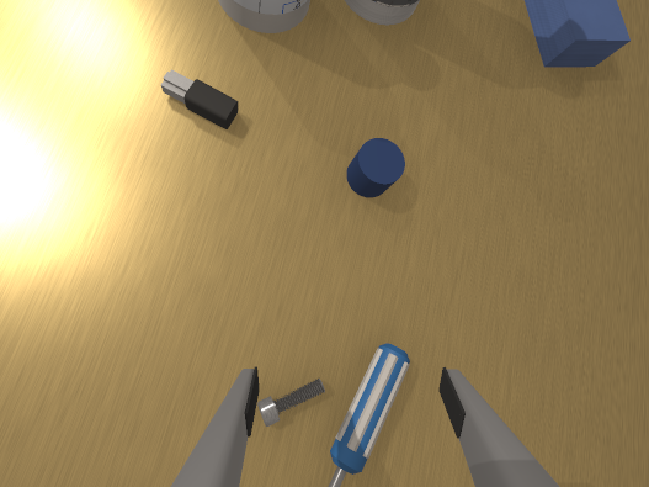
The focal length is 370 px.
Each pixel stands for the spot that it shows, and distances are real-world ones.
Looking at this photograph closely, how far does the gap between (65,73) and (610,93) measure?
1.236 ft

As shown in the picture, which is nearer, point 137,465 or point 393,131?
point 137,465

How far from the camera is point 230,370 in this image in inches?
7.37

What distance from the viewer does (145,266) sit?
18.8 centimetres

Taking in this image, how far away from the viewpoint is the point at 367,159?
0.668 ft

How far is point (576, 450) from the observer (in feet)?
0.727

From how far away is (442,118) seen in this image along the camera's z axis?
250 millimetres

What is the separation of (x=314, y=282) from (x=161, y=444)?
10.8cm

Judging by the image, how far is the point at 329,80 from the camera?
0.774 ft

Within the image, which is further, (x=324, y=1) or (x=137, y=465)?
(x=324, y=1)

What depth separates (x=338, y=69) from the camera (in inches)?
9.42

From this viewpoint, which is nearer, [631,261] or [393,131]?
[393,131]

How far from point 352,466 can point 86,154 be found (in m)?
0.208

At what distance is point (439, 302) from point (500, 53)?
193mm

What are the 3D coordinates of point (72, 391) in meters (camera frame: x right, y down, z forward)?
(-0.119, 0.070, 0.169)

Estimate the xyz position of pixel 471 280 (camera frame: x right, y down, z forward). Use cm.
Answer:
(9.0, 2.3, 22.9)

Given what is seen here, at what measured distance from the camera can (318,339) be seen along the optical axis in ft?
0.657
